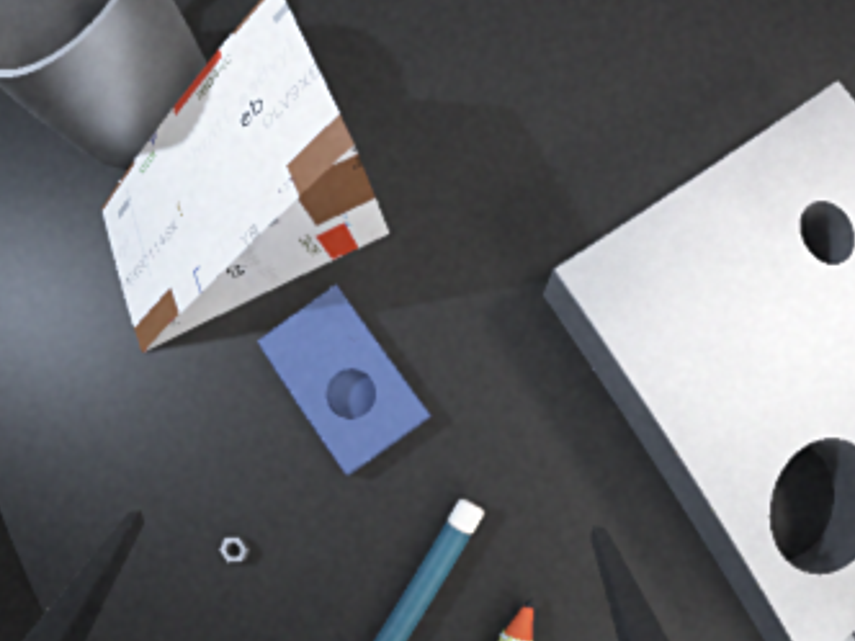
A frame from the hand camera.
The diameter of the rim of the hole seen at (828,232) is 26 mm.
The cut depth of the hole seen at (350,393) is 7 mm.
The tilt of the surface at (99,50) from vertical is 0 deg.
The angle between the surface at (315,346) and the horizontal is 0 deg.
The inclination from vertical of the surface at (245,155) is 57 deg.
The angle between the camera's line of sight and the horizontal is 77 deg.
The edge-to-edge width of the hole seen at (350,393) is 19 mm.
